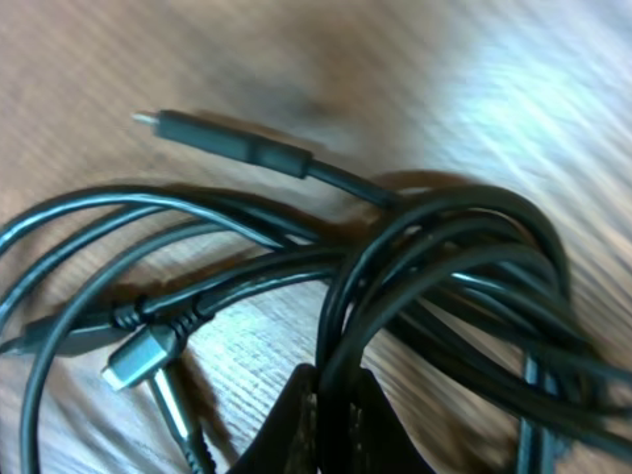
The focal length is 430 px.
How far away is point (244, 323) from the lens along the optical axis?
125 millimetres

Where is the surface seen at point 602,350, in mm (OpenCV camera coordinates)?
(77, 31, 110)

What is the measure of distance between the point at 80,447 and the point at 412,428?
110 millimetres

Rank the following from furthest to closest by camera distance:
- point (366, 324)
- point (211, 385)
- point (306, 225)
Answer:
point (211, 385)
point (306, 225)
point (366, 324)

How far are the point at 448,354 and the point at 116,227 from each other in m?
0.096

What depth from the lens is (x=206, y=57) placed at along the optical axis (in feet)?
0.351

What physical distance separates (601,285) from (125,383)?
5.22 inches

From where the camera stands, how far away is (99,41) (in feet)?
0.361

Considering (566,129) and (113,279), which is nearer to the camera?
(566,129)

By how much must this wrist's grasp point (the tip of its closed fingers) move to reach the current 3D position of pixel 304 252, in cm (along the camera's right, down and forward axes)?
(-0.7, -3.0, 1.5)

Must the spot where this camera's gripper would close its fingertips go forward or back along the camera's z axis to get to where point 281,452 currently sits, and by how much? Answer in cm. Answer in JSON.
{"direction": "back", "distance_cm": 3.5}

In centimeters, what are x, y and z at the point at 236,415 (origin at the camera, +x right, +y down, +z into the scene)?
(-2.4, 5.5, 13.3)

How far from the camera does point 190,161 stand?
0.114 m

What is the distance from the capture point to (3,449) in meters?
0.150

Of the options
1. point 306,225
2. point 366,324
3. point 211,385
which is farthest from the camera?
point 211,385

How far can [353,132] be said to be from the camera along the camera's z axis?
106 mm

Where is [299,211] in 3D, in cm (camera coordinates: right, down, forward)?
(-0.4, -0.7, 11.3)

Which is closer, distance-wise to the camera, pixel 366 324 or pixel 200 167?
pixel 366 324

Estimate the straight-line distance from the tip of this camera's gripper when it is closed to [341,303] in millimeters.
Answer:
19

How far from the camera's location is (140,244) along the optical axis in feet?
0.391

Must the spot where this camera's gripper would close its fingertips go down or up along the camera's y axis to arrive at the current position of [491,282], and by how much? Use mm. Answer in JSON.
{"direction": "up", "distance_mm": 23}

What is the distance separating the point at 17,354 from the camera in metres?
0.137

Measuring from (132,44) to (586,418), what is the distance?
151mm

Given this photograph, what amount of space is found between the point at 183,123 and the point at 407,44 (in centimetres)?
5.8

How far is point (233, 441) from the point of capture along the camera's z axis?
0.136 meters
